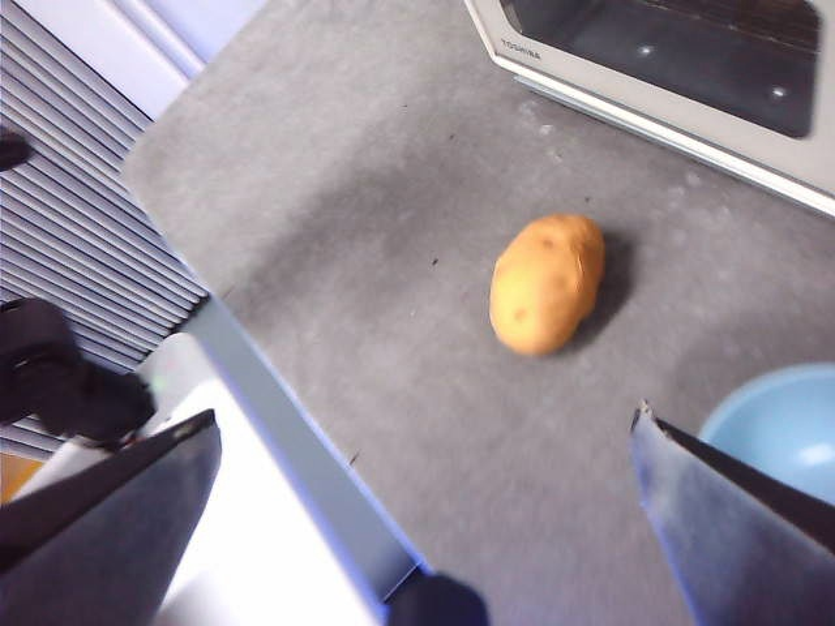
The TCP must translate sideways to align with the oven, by 14 cm right.
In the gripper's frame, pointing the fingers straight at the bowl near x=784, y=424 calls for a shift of 18 cm right and 9 cm down.
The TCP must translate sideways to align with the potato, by 7 cm right.
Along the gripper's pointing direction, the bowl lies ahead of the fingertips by 14 cm.
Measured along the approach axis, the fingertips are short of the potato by 22 cm.
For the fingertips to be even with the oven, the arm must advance 23 cm.
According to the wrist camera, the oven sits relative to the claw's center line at 9 cm up.
